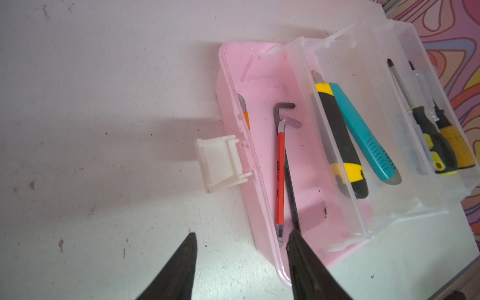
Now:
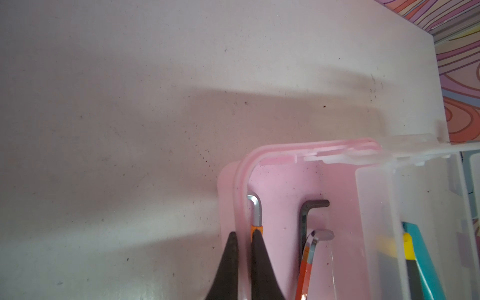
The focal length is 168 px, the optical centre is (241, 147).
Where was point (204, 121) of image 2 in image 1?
[204, 56]
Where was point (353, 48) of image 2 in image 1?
[306, 15]
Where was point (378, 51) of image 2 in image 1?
[328, 16]
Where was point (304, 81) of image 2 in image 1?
[268, 35]
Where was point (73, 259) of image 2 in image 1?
[144, 116]
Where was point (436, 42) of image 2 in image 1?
[388, 9]
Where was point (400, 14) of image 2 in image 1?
out of view
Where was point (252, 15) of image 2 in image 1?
[227, 0]
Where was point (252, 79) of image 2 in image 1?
[232, 34]
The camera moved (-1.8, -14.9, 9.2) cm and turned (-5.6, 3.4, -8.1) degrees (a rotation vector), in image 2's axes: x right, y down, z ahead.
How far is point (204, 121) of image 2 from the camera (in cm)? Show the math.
Same point in image 1: (204, 56)
Lens distortion: small, but non-square pixels can throw off triangulation
Estimated depth ≈ 16.1 cm
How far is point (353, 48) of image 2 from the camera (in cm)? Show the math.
Same point in image 1: (306, 15)
Lens distortion: small, but non-square pixels can throw off triangulation
Estimated depth ≈ 28.1 cm
